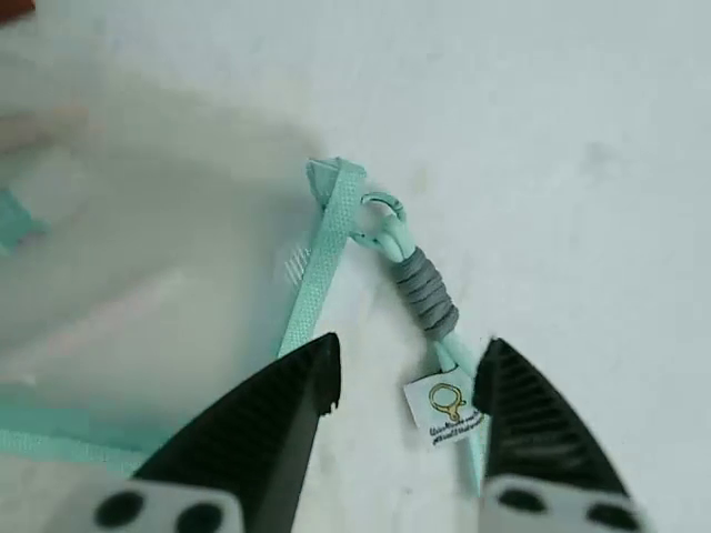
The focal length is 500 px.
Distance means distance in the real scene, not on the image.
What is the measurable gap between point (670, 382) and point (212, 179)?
22.6 centimetres

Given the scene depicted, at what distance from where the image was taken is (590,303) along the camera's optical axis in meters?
0.228

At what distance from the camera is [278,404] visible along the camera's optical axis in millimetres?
106

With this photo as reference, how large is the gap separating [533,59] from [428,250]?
0.313ft

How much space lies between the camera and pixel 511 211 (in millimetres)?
219

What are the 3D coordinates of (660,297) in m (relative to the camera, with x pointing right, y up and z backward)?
(0.137, -0.014, -0.234)

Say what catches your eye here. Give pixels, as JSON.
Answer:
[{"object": "grey-wrapped zipper pull cord", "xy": [428, 294]}]

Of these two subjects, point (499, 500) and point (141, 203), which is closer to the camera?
point (499, 500)

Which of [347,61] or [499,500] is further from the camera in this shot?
[347,61]

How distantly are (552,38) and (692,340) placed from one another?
0.506 feet

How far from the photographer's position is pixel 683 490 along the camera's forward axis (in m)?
0.241

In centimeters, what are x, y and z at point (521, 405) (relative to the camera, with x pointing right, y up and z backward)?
(3.1, -2.8, -10.1)

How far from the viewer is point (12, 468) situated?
190mm

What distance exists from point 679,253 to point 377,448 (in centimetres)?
16.5

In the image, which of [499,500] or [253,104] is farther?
[253,104]

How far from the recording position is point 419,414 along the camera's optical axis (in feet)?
0.705

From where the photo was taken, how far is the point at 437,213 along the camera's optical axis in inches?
8.41

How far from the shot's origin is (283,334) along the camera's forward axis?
8.01 inches
